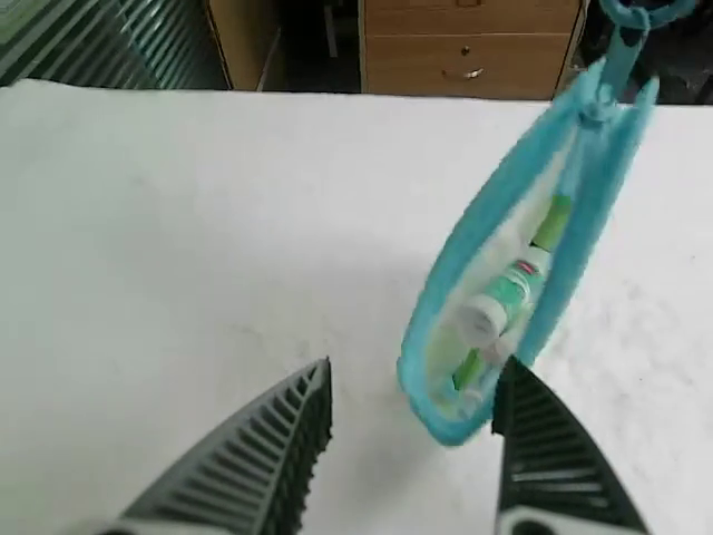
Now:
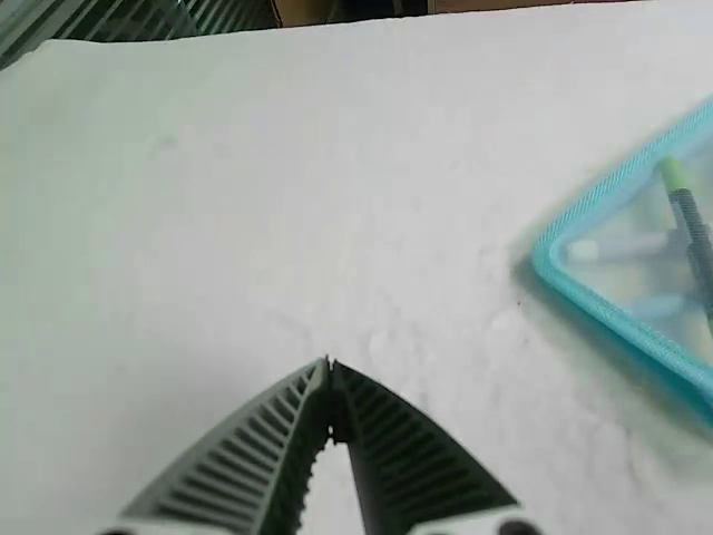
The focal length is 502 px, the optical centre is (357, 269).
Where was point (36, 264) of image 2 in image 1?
[31, 280]
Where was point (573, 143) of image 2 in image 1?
[460, 206]
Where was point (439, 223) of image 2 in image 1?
[365, 259]
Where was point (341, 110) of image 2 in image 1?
[292, 167]
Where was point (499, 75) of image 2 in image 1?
[412, 150]
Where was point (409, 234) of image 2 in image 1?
[343, 267]
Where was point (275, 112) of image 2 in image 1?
[238, 164]
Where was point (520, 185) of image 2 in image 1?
[423, 234]
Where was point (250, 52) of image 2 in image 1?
[215, 111]
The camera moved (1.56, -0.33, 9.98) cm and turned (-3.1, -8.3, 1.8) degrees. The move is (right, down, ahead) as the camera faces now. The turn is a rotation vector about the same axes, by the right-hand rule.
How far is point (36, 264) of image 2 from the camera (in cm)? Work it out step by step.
Same point in image 1: (31, 280)
Lens distortion: small
Corrected for the turn = (31, 280) rotated by (3.1, 8.3, -1.8) degrees = (126, 261)
Shift in x = 126 - 36 = 90 px
Pixels from centre = 126 - 357 = -231 px
Depth = (focal length * move right - pixels from centre * move ahead) / shift = (502 * 1.56 - (-231) * 9.98) / 90 = (783.12 - (-2305.38)) / 90 = 3088.5 / 90 = 34.3 cm
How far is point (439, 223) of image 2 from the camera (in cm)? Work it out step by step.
Same point in image 1: (365, 259)
Lens distortion: small
Corrected for the turn = (365, 259) rotated by (3.1, 8.3, -1.8) degrees = (438, 230)
Shift in y = 230 - 223 = 7 px, too small to triangulate
Depth ≈ 29.0 cm
